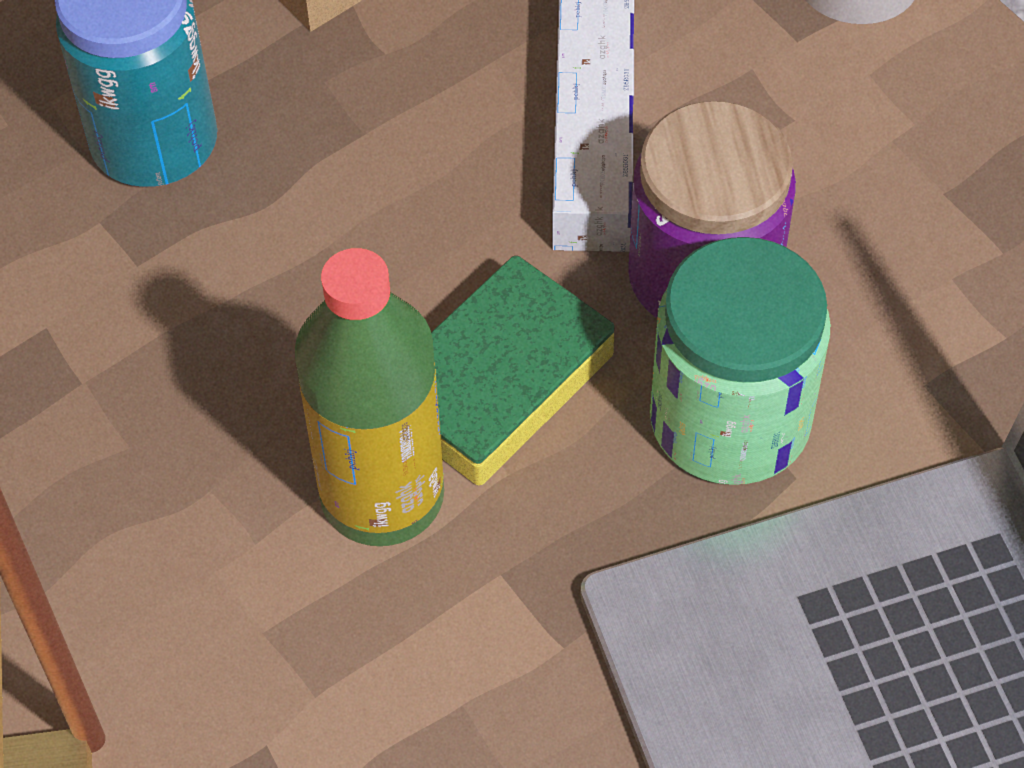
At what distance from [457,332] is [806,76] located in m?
0.283

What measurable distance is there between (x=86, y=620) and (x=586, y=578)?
0.254 m

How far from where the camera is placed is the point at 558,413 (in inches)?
46.86

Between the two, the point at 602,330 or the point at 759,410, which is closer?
the point at 759,410

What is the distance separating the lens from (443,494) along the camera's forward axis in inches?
45.75

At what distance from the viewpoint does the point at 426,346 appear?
1043 millimetres

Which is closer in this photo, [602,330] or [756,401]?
[756,401]

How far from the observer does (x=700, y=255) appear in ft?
3.624

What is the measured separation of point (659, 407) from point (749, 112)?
16.1cm

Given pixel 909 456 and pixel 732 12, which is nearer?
pixel 909 456

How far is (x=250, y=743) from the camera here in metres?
1.093

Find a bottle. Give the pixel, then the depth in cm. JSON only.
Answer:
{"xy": [370, 404], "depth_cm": 103.2}

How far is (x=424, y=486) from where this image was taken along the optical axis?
111.8 centimetres

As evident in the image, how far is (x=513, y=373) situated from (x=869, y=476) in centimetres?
19.4

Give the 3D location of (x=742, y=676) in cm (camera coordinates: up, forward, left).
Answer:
(-14.4, 109.6, -11.3)

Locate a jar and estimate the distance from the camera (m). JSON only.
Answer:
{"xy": [738, 360], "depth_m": 1.072}

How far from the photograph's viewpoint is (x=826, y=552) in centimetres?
113.1

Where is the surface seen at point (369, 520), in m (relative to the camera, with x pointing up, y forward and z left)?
(-0.069, 1.126, 0.072)

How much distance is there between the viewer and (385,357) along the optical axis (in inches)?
40.22
